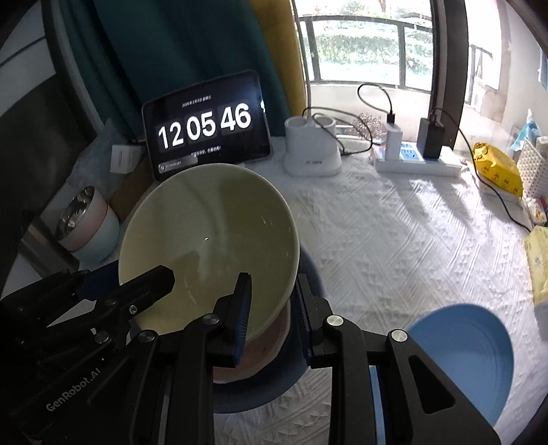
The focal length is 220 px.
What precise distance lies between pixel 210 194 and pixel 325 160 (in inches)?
10.35

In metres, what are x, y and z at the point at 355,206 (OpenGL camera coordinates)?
(0.119, 0.024, -0.296)

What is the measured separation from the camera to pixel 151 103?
1.107 ft

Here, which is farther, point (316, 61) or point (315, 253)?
point (316, 61)

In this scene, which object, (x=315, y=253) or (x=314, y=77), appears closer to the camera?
(x=315, y=253)

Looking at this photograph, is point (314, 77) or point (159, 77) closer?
point (159, 77)

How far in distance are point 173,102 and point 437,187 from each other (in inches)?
20.24

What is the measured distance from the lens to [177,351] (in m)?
0.060

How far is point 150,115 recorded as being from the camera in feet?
1.136

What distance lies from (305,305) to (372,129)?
1.686 meters

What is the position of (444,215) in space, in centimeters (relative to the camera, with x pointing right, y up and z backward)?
(26.0, 1.1, -25.1)

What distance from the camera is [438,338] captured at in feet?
0.471

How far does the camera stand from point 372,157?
0.352 m

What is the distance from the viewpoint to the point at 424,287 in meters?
0.198

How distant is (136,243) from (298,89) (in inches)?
14.86

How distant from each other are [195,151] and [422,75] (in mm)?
2014

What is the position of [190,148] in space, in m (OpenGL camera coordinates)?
(-0.160, 0.144, -0.376)

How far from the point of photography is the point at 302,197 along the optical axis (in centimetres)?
32.3

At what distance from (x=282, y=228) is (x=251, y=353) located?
0.443 ft

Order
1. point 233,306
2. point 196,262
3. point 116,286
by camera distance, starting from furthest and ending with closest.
point 196,262 → point 116,286 → point 233,306

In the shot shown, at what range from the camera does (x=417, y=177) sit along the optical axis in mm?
308

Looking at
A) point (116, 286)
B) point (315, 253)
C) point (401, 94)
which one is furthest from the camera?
point (401, 94)

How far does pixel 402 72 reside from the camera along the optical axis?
1239mm
